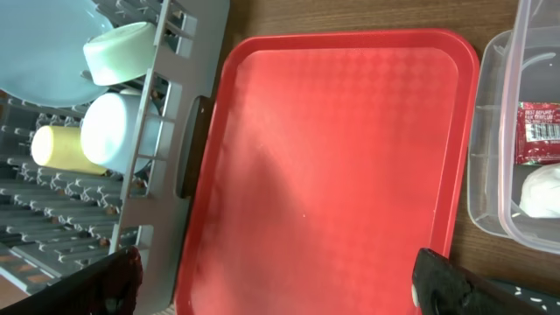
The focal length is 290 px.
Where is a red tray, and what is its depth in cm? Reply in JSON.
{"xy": [331, 173], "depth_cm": 32.3}
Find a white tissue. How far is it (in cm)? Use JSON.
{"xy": [539, 205], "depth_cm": 21.7}
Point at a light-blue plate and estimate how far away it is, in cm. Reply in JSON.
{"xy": [47, 26], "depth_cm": 42.0}
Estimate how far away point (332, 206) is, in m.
0.317
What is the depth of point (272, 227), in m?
0.344
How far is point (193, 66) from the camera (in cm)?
38.0
